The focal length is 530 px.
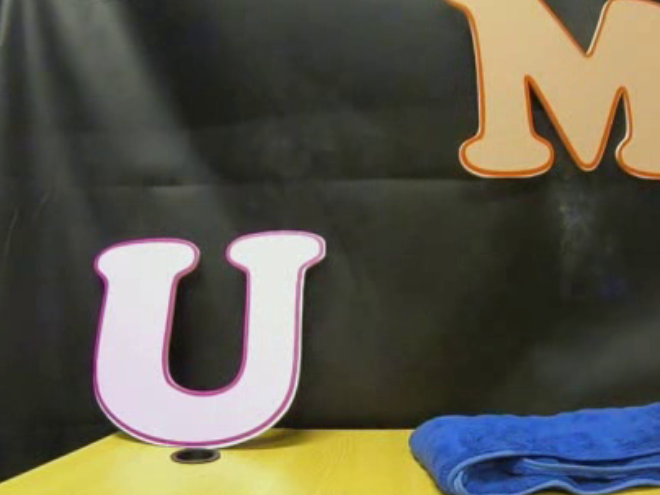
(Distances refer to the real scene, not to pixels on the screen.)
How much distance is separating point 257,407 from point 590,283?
455 millimetres

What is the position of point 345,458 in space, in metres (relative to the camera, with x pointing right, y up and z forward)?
(0.016, -0.259, 0.524)

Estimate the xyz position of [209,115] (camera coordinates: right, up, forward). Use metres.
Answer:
(-0.168, 0.213, 0.700)

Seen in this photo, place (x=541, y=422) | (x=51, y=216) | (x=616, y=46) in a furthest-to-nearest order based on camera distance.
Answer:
(x=51, y=216) → (x=616, y=46) → (x=541, y=422)

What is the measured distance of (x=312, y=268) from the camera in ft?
2.194

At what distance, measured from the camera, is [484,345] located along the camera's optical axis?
63.1cm

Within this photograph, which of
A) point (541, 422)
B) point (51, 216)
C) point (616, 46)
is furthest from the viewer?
point (51, 216)

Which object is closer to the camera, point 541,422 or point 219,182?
point 541,422

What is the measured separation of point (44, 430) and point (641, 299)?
2.821 feet

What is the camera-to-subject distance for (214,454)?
0.537 metres

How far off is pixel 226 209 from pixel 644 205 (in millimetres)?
560

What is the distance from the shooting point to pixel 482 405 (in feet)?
2.066

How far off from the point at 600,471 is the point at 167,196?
0.645 meters

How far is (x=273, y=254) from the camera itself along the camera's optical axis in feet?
2.239

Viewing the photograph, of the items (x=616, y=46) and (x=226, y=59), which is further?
(x=226, y=59)

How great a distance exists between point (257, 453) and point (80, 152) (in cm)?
54.5

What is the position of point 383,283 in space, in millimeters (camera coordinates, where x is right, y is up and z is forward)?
(67, -51, 654)

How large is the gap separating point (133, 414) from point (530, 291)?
1.771ft

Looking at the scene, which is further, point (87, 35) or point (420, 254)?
point (87, 35)

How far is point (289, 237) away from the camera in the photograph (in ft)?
2.248

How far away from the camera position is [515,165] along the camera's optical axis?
59.9 centimetres

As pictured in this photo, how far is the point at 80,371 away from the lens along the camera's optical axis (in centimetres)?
65.9

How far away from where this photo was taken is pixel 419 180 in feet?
2.118
